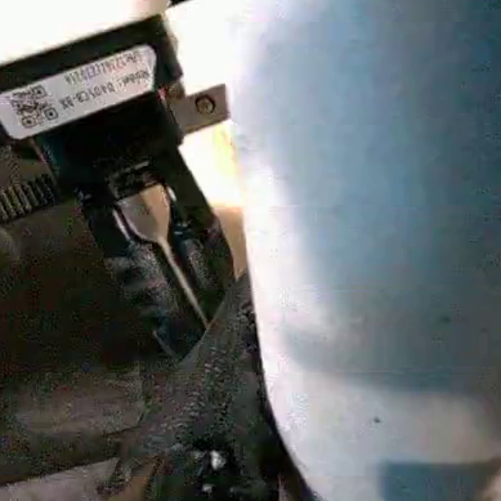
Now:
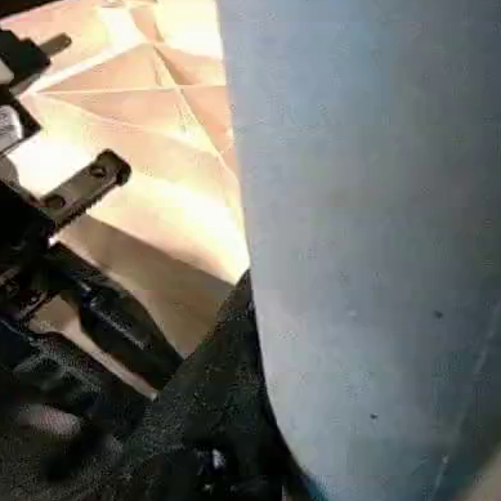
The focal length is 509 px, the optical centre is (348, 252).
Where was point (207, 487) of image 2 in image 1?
on the gripper
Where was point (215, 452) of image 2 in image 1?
on the gripper
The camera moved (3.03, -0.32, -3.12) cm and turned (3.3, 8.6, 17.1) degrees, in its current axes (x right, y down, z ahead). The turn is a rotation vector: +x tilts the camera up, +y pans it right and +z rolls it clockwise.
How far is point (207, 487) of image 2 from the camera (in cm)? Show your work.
In image 1: it moves with the camera, so can't triangulate
Depth ≈ 6.0 cm
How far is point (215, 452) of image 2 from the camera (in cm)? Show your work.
In image 1: it moves with the camera, so can't triangulate
Depth ≈ 6.3 cm
